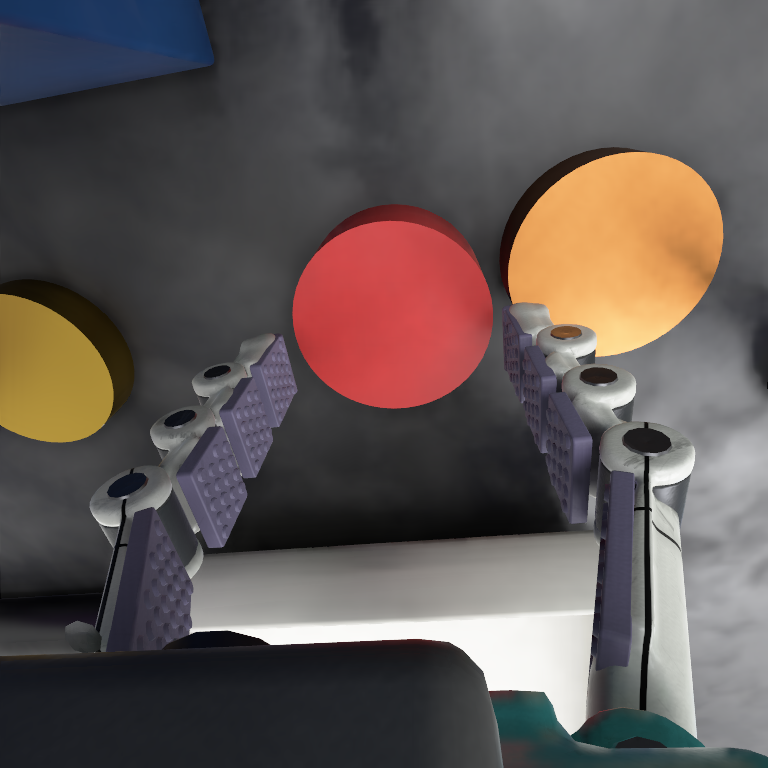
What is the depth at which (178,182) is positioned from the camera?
181 mm

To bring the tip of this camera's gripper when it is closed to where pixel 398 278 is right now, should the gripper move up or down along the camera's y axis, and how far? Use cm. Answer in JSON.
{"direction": "up", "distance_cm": 3.2}

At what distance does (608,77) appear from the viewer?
0.158 metres

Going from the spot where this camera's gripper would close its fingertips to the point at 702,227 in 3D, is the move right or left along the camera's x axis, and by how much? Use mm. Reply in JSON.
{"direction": "right", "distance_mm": 102}

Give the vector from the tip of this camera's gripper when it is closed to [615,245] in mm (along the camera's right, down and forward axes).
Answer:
(75, -43, 15)

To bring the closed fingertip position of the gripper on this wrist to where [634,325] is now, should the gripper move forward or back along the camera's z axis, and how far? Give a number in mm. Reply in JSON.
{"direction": "forward", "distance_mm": 28}

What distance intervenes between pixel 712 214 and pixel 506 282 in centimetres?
6.7

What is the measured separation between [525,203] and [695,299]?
6.9cm

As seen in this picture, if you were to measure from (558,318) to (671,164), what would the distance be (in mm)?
57

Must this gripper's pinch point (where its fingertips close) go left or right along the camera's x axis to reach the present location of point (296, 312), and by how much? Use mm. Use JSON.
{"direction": "left", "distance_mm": 33}

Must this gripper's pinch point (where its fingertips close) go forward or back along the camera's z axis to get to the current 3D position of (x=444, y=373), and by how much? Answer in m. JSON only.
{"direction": "forward", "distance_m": 0.031}

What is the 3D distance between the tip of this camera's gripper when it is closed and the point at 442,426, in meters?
0.086

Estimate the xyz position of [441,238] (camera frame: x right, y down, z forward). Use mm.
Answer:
(18, -46, 157)

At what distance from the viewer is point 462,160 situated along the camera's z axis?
0.172 m

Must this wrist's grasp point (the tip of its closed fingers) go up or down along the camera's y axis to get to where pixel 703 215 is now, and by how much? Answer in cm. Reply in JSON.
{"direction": "up", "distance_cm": 5.1}

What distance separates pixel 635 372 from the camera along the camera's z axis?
20.9 centimetres

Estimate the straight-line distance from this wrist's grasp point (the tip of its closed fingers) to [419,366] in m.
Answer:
0.032

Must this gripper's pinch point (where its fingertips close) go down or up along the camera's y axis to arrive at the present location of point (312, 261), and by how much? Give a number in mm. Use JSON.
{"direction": "up", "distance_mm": 37}

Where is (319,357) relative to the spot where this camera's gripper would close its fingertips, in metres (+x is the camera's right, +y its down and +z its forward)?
(-0.026, -0.006, 0.030)

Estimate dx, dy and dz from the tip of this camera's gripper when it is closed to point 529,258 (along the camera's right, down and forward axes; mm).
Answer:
(47, -40, 18)
